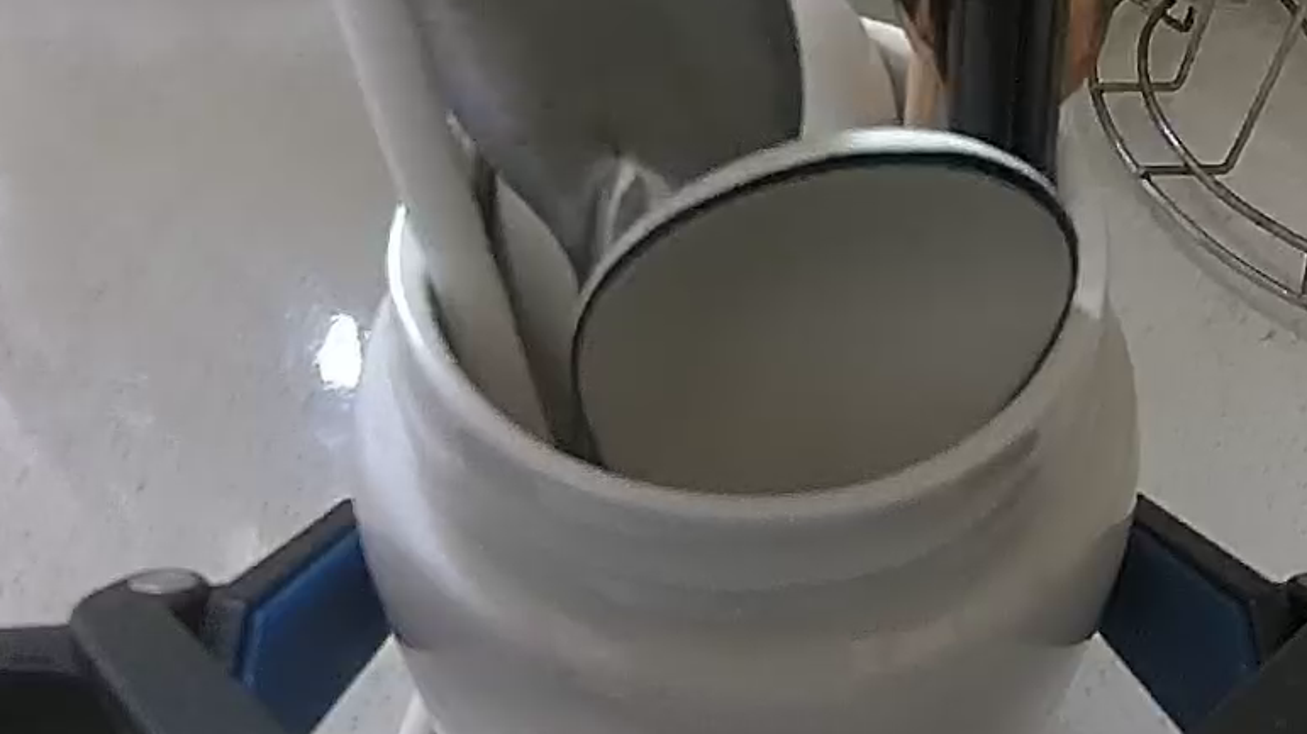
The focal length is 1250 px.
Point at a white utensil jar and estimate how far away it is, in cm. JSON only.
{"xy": [845, 672], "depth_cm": 8.9}
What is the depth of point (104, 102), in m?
0.322
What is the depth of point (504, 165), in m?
0.090
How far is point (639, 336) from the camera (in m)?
0.091
